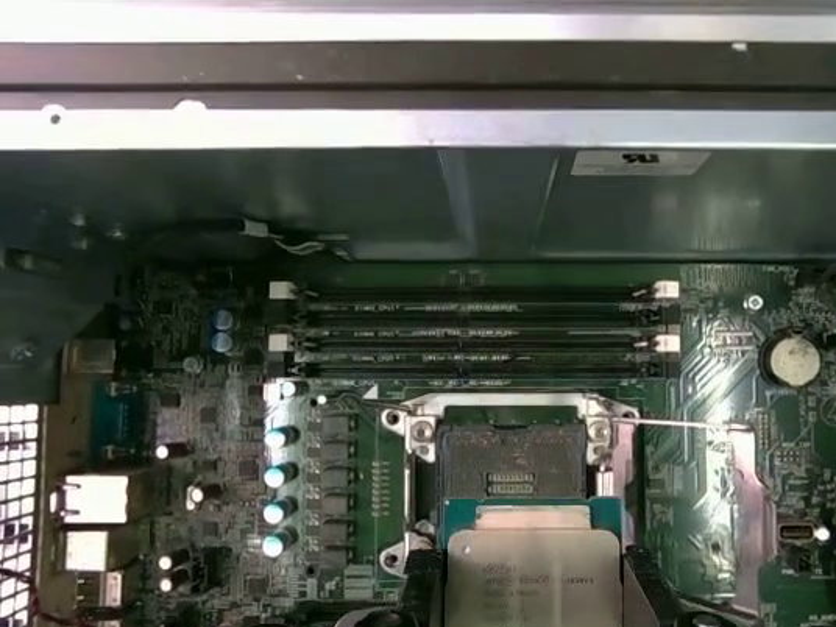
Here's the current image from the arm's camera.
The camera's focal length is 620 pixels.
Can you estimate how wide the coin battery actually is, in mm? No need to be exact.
22 mm
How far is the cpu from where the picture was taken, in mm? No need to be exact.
150 mm
